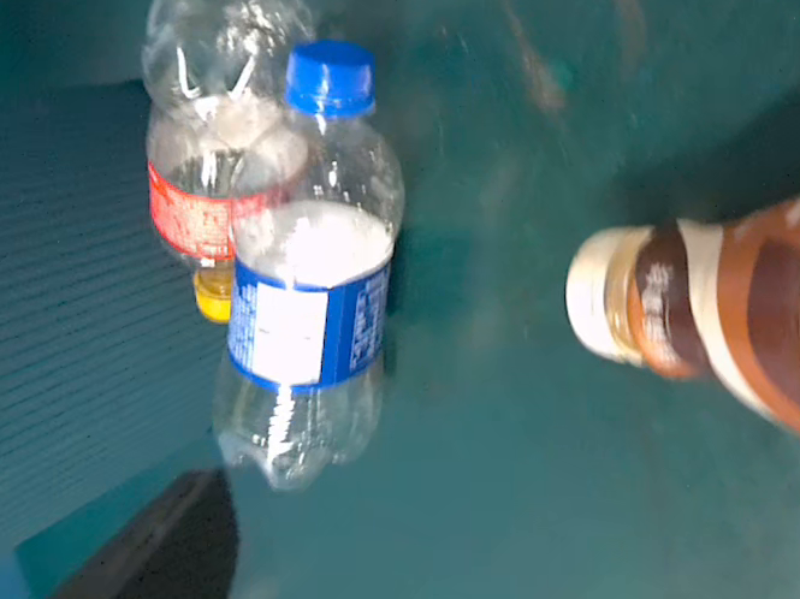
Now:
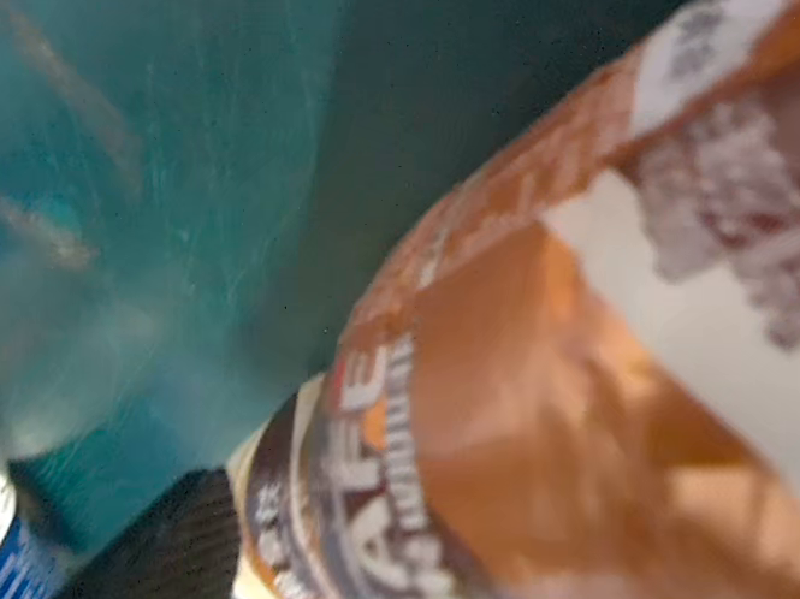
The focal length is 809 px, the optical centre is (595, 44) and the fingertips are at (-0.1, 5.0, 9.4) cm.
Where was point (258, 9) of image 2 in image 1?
[776, 7]
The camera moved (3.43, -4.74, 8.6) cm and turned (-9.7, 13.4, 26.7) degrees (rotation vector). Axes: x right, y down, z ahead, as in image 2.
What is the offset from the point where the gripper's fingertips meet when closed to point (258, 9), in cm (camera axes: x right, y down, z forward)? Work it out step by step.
Same point in image 1: (776, 7)
Lens distortion: small
With the camera's turn undone = (776, 7) rotated by (9.7, -13.4, -26.7) degrees = (525, -161)
Parallax in x = 525 - 258 = 267 px
Pixels from centre = 525 - 595 = -70 px
Depth = (focal length * move right - pixels from centre * move ahead) / parallax = (809 * 3.43 - (-70) * 8.6) / 267 = (2774.87 - (-602)) / 267 = 3376.87 / 267 = 12.6 cm
Right of the camera = (x - centre x) * depth / focal length = (258 - 595) * 12.6 / 809 = -5.2 cm
Down from the camera = (y - centre y) * depth / focal length = (9 - 44) * 12.6 / 809 = -0.5 cm
From the fingertips = (right, down, depth) - fingertips = (-5.2, -0.5, 12.6) - (-0.1, 5.0, 9.4) = (-5.1, -5.5, 3.2) cm
Between the fingers? no
